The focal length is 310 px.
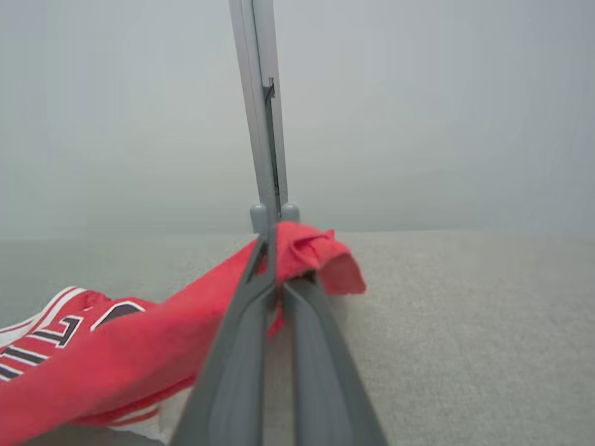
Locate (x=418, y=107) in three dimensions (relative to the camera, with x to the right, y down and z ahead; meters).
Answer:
(0.215, -0.206, 0.544)

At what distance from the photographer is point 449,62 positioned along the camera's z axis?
50.0cm

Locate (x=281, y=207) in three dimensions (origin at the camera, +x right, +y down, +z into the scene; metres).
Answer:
(-0.037, -0.037, 0.686)

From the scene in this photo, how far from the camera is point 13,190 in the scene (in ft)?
2.312

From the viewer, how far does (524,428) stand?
0.194 meters

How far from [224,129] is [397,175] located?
357 millimetres

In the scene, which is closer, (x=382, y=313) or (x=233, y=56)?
(x=382, y=313)

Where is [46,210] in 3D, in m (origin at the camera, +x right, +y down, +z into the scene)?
(-0.640, -0.032, 0.730)

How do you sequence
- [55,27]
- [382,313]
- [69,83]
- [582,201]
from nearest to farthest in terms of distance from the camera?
[382,313], [55,27], [69,83], [582,201]

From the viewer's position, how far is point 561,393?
8.27 inches

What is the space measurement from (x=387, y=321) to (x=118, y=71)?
0.611 m

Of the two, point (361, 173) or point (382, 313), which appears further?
point (361, 173)

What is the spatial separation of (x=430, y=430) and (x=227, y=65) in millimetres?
565

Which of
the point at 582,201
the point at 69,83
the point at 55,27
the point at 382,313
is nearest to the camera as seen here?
the point at 382,313

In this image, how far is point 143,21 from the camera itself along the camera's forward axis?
489mm

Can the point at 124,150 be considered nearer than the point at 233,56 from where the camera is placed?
No

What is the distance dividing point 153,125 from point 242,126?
181mm

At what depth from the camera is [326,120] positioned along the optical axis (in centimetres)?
56.9

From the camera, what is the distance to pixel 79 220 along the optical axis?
740 millimetres

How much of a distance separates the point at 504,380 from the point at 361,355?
0.102 metres

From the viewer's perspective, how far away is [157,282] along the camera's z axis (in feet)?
1.063

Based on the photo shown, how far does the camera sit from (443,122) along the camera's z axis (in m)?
0.556

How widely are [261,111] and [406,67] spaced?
0.864 feet
